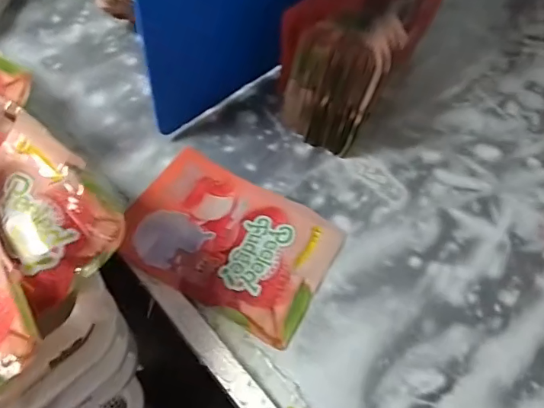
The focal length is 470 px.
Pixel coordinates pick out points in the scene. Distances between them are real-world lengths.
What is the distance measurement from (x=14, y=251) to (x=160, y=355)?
2.215 feet

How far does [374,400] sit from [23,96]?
0.463 meters

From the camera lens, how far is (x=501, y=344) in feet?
1.577

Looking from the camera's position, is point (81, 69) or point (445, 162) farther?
point (81, 69)

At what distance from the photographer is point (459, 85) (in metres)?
0.680

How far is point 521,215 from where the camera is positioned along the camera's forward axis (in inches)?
22.20

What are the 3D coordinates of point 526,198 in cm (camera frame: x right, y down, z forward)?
(30.3, -0.8, 57.6)

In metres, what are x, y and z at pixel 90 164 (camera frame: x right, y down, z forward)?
(-0.228, -0.050, 0.575)

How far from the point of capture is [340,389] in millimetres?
451

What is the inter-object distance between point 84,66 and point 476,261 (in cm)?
59.5

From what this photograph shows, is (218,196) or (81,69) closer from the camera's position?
(218,196)

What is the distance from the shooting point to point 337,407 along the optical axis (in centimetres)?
44.3

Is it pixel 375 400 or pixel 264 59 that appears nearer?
pixel 375 400

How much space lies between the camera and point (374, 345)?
0.471m

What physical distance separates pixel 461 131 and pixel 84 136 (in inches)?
19.77

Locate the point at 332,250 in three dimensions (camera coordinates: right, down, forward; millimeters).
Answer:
(66, 51, 526)

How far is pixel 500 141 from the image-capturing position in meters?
0.627

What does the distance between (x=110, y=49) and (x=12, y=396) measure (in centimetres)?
52.2

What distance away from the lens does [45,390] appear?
0.407m

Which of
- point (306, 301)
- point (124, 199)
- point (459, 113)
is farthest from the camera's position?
point (459, 113)

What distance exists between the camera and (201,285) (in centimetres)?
49.5

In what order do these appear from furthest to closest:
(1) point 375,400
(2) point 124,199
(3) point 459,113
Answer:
(3) point 459,113 → (2) point 124,199 → (1) point 375,400

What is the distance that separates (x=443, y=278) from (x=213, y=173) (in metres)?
0.286
